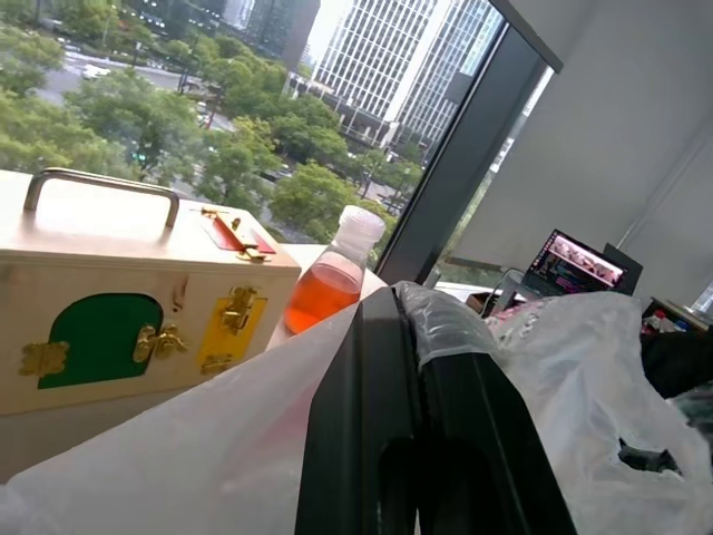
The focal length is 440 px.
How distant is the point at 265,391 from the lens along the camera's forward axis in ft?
0.34

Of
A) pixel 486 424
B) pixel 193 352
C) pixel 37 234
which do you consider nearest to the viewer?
pixel 486 424

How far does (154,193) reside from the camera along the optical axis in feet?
1.06

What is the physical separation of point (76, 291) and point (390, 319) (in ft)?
0.81

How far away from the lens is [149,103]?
84.0cm

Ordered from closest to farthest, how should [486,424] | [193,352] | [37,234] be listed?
[486,424] < [37,234] < [193,352]

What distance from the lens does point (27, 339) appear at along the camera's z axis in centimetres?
25.0

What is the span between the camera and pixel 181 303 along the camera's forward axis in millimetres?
308

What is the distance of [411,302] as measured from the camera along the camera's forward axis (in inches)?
3.48

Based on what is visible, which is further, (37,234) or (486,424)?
(37,234)

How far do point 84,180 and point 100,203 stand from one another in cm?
2.5

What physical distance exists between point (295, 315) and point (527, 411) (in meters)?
0.43

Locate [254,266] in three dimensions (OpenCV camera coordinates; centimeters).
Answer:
(-7.7, -0.2, 33.8)

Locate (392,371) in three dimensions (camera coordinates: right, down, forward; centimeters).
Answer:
(0.6, 1.5, 6.6)

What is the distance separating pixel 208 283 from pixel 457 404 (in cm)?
28.3

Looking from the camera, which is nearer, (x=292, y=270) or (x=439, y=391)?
(x=439, y=391)

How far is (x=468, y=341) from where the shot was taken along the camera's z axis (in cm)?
7.1

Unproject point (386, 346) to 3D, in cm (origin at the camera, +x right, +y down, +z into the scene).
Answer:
(0.5, 1.2, 7.1)

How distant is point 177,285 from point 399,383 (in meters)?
0.27

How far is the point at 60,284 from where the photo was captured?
250mm

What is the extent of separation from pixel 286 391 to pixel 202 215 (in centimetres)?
29.7

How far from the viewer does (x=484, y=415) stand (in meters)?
0.06
